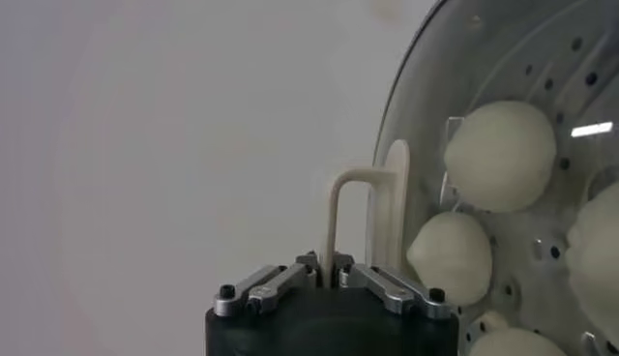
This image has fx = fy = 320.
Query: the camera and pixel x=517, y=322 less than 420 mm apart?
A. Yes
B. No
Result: A
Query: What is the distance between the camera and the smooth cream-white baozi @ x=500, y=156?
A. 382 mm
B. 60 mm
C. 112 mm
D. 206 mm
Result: D
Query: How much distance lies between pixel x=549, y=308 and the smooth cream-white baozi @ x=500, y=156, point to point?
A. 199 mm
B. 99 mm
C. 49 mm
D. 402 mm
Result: B
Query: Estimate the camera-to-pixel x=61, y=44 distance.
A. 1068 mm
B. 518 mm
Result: B
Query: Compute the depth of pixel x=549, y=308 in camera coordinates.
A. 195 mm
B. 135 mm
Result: A
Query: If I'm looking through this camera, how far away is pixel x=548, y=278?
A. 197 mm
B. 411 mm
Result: A
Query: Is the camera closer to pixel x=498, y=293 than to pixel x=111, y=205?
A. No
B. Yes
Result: B
